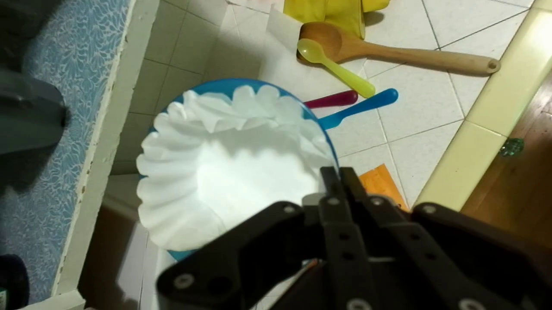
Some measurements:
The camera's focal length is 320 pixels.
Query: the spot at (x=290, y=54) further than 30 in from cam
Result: no
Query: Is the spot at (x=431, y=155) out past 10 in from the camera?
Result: yes
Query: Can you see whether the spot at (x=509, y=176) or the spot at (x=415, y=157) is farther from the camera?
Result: the spot at (x=509, y=176)
